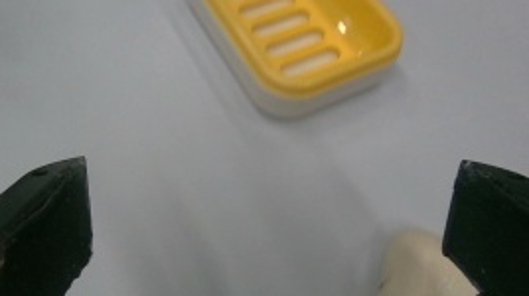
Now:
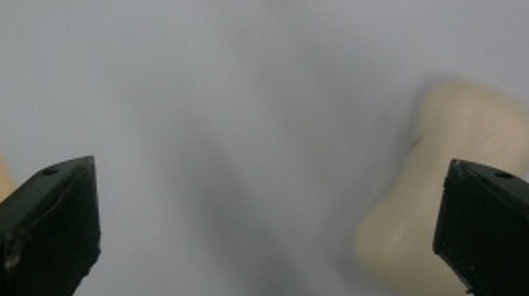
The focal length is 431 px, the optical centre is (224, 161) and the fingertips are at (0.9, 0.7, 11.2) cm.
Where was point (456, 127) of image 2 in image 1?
[420, 269]
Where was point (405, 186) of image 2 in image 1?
out of view
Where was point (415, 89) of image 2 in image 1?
[382, 236]
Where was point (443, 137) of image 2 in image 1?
[408, 278]
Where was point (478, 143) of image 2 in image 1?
[438, 287]
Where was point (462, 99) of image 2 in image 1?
[424, 245]
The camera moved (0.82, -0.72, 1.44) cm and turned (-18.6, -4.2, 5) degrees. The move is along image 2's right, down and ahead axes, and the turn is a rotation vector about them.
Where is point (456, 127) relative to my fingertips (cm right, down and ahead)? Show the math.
Match in image 1: (420, 269)
Lens distortion: small, but there's too little parallax to triangulate reliably
Depth by eye ~ 16.7 cm
Right of the camera = (x - centre x) * depth / focal length = (456 - 224) * 16.7 / 431 = 9.0 cm
Down from the camera = (y - centre y) * depth / focal length = (127 - 161) * 16.7 / 431 = -1.3 cm
Offset = (right, down, depth) - fingertips = (9.0, -1.3, 16.7) - (0.9, 0.7, 11.2) = (8.1, -2.0, 5.5) cm
Between the fingers? no
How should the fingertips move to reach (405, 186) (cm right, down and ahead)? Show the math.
Match in image 1: out of view, so can't triangulate
Depth by eye ~ 17.1 cm
Right of the camera = (x - centre x) * depth / focal length = (405 - 224) * 17.1 / 431 = 7.2 cm
Down from the camera = (y - centre y) * depth / focal length = (186 - 161) * 17.1 / 431 = 1.0 cm
Offset = (right, down, depth) - fingertips = (7.2, 1.0, 17.1) - (0.9, 0.7, 11.2) = (6.3, 0.3, 5.9) cm
Between the fingers? no
